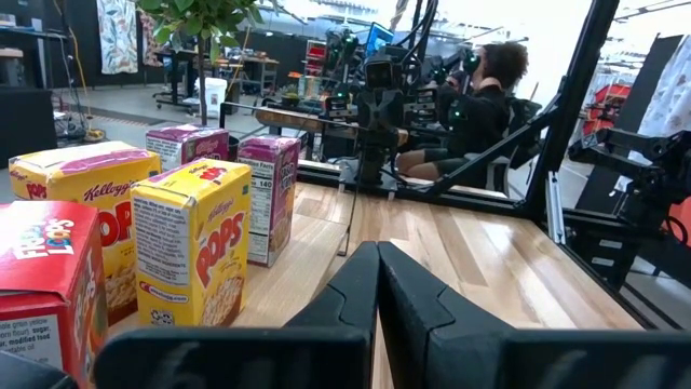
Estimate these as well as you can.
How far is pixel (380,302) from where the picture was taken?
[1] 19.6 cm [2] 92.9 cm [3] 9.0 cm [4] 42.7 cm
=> 3
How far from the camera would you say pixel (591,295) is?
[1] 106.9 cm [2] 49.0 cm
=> 2
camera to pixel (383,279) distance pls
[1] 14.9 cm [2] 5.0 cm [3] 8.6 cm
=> 3
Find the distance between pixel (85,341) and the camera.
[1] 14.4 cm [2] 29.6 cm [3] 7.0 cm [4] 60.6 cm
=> 1
